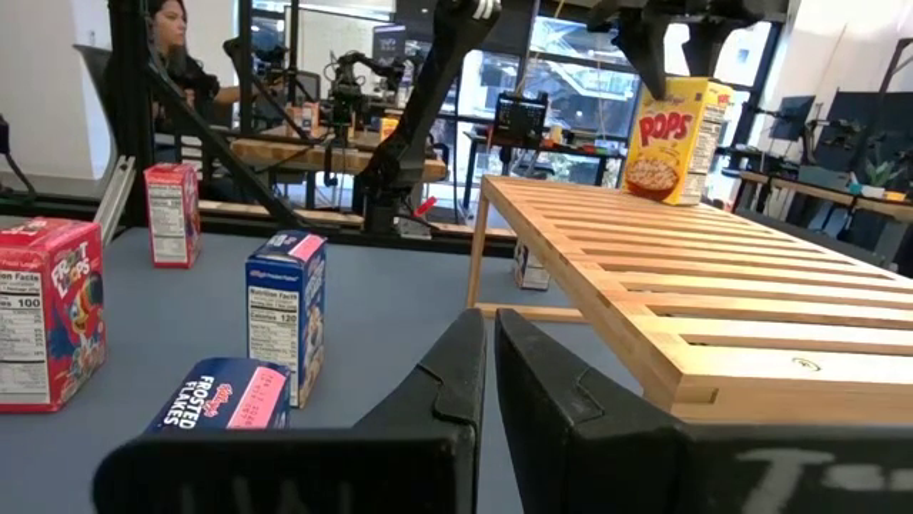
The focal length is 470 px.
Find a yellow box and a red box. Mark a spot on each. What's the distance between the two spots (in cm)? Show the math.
Yellow box: at (679, 122), depth: about 44.9 cm
Red box: at (173, 193), depth: about 54.4 cm
Offset across the image: about 55.3 cm
Depth offset = 54.4 - 44.9 = 9.5 cm
Straight-line distance = sqrt(offset across the image^2 + depth offset^2) = sqrt(55.3^2 + 9.5^2) = 56.1 cm
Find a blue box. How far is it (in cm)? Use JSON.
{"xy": [230, 397], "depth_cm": 17.8}
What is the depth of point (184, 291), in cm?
52.2
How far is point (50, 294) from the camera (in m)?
0.303
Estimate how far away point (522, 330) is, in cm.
9.2
